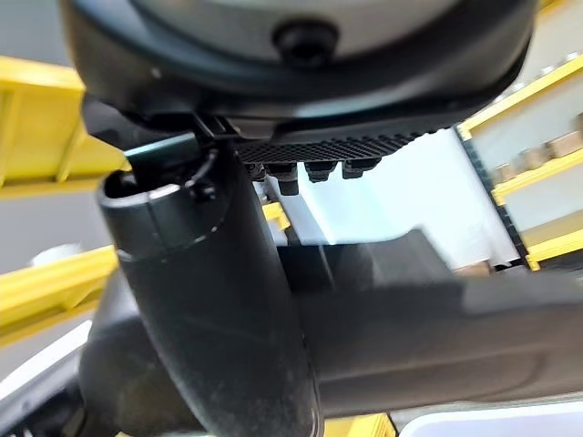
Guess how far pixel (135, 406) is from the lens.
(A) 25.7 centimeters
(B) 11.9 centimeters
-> (B)
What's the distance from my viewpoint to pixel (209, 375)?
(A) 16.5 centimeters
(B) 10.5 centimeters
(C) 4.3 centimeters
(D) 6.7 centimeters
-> (D)
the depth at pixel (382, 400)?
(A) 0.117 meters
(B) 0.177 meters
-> (A)
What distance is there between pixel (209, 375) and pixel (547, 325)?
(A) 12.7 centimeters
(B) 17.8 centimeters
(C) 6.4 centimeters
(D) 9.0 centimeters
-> (A)
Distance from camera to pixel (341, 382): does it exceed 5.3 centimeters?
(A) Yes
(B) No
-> (A)
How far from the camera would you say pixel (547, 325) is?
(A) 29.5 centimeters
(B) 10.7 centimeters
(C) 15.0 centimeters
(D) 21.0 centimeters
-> (B)
